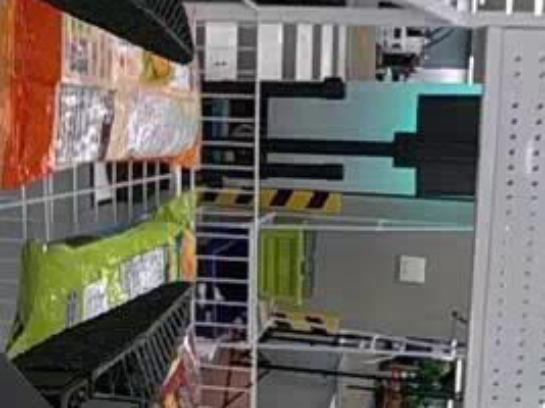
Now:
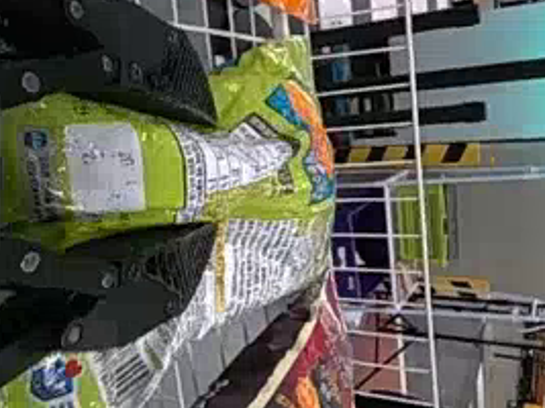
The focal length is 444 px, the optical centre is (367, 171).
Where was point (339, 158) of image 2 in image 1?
[210, 194]
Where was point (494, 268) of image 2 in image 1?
[344, 305]
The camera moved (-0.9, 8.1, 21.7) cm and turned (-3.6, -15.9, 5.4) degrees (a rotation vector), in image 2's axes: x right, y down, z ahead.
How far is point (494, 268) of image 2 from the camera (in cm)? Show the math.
Same point in image 1: (344, 305)
Lens distortion: small
Without the rotation = (344, 305) rotated by (3.6, 15.9, -5.4) degrees = (480, 274)
Disparity in x = 480 - 494 = -14 px
Pixels from centre = 480 - 367 = 113 px
Depth = (focal length · move right - pixels from centre · move ahead) / disparity = (444 · (-0.9) - 113 · 21.7) / (-14) = (-399.6 - 2452.1) / (-14) = -2851.7 / (-14) = 203.7 cm
